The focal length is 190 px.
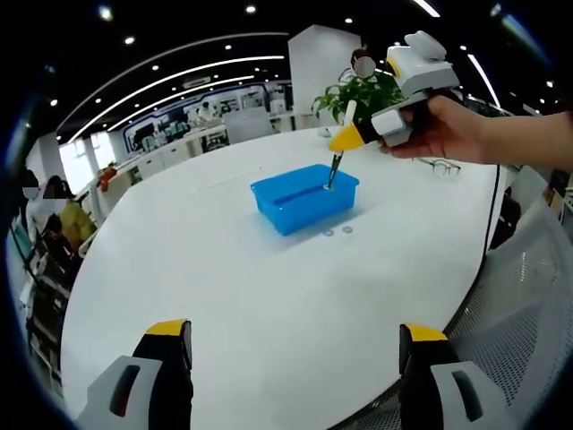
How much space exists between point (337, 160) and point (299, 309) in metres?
0.18

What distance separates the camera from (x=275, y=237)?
29.8cm

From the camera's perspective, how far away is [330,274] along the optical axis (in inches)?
9.16

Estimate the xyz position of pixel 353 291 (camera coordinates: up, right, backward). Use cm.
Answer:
(-7.1, 6.7, -21.0)

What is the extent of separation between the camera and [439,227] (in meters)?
0.28

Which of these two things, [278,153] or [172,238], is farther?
[278,153]

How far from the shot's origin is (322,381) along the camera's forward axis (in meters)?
0.13

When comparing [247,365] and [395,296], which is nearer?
[247,365]

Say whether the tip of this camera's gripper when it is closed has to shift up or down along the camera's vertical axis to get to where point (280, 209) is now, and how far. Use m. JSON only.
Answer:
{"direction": "up", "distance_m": 0.090}

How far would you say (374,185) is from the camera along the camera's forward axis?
16.14 inches

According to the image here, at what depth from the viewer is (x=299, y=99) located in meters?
2.75

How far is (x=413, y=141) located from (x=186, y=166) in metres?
0.92

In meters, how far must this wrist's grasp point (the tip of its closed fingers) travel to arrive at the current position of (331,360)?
0.08

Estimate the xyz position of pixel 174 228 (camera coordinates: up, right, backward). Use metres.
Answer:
(0.006, -0.268, -0.349)

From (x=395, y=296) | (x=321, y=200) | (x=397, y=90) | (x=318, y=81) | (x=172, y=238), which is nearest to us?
(x=395, y=296)

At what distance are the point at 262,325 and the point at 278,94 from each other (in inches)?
241.51

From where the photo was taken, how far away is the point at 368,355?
148 mm

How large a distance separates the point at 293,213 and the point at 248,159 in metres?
0.48

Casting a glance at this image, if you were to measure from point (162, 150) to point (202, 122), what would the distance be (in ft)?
10.32

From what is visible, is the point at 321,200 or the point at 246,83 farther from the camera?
the point at 246,83

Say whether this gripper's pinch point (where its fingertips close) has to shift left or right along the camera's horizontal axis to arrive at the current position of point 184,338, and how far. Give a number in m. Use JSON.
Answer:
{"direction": "left", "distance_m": 0.061}

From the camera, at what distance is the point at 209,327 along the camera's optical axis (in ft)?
0.60

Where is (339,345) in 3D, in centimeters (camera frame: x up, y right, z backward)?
(-11.4, 4.3, -16.2)

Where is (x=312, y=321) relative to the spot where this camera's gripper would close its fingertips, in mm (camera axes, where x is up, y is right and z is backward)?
(-38, 13, -71)

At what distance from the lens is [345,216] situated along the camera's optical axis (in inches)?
12.84

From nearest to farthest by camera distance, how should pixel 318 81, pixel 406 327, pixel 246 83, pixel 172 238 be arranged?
pixel 406 327 → pixel 172 238 → pixel 318 81 → pixel 246 83

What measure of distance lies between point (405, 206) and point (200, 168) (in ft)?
2.37
